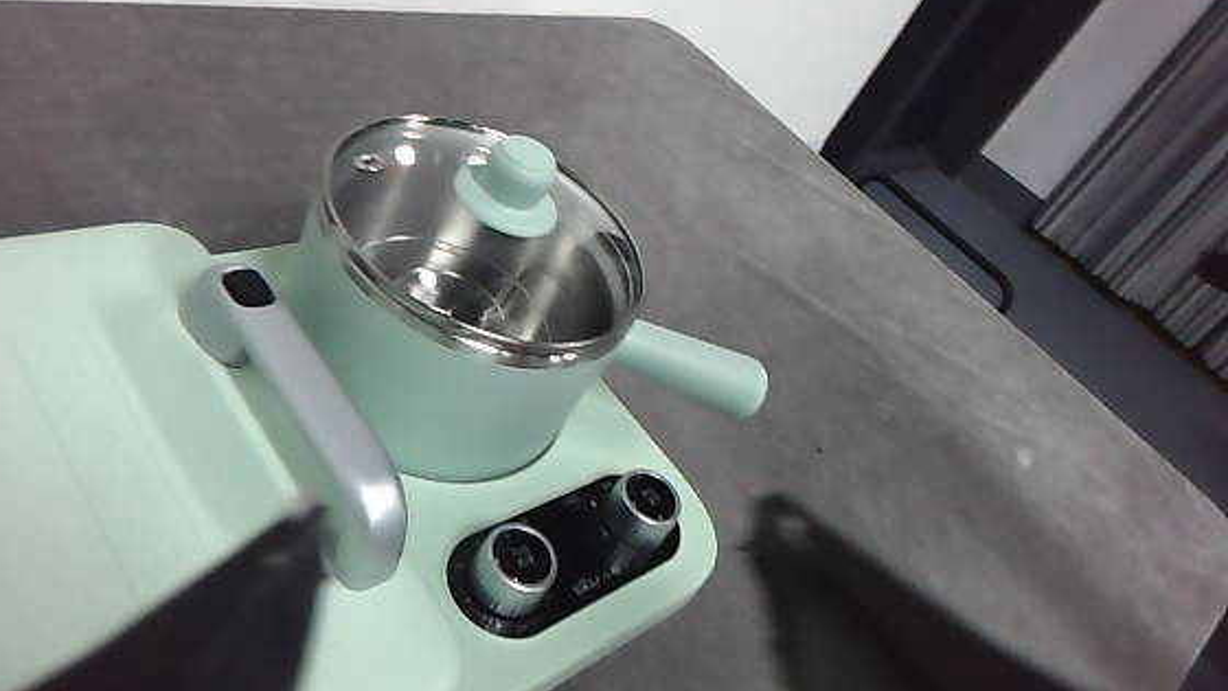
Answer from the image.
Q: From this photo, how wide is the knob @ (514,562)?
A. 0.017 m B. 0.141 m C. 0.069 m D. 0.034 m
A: D
